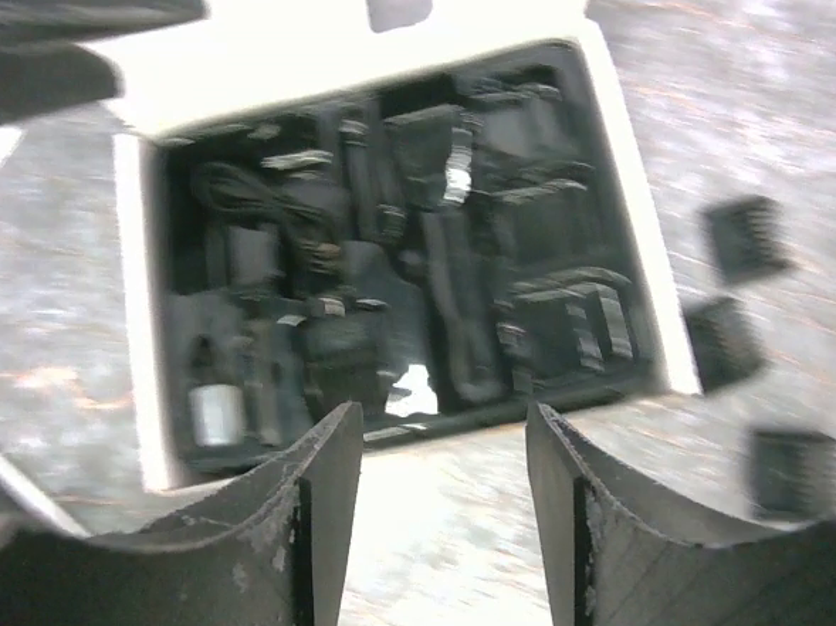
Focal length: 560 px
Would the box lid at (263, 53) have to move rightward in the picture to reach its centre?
yes
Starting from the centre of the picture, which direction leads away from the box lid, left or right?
right
